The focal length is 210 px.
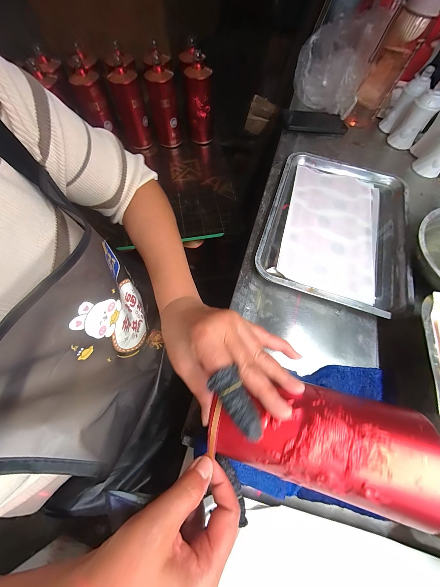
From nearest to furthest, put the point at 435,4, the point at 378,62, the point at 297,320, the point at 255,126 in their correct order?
the point at 297,320 → the point at 435,4 → the point at 378,62 → the point at 255,126

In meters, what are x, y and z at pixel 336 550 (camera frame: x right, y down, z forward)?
(0.177, 0.389, 0.326)

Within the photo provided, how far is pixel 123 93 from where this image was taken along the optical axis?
633 mm

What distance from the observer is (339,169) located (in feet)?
1.575

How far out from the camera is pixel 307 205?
435 millimetres

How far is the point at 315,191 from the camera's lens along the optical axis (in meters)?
0.452

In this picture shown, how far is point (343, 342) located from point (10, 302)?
389 millimetres

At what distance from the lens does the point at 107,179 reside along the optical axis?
0.845ft

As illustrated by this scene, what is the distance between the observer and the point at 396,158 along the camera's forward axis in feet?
1.770

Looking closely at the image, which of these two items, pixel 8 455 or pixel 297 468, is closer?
pixel 8 455

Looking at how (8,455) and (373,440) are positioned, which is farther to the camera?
(373,440)

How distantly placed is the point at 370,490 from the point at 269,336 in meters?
0.131

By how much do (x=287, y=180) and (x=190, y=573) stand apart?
55.0 cm

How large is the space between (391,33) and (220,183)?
46.1cm

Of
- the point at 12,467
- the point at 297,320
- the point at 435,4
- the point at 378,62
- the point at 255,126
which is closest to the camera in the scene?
the point at 12,467

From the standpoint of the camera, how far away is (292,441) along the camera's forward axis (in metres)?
0.169

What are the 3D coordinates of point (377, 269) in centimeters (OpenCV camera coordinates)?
(28.1, -4.3, 38.3)

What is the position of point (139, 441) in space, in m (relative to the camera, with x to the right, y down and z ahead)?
(-0.102, 0.189, 0.274)

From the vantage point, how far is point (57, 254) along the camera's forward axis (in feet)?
0.611

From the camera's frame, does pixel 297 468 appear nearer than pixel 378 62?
Yes

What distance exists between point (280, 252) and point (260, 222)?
0.075 m

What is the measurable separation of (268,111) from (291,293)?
759 mm

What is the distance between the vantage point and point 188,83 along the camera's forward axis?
641 millimetres
